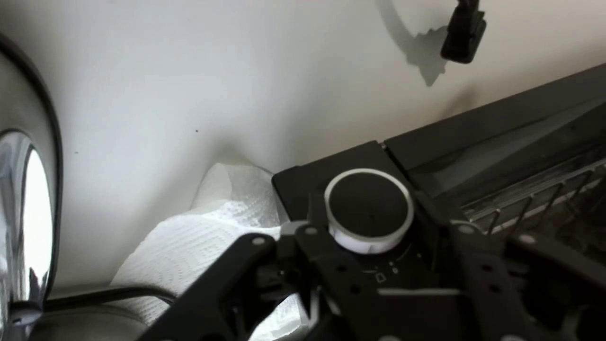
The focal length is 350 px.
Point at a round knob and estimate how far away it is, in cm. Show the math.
Location: (367, 195)
Endpoints: (369, 168), (369, 253)
Size in pixels = 253 - 168 = 85 px
Real size ≈ 4.1 cm
Distance = focal length * real size / size in pixels = 350 * 4.1 / 85 = 16.9 cm
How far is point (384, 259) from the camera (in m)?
0.155
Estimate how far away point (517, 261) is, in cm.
11.6
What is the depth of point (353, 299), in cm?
8.3
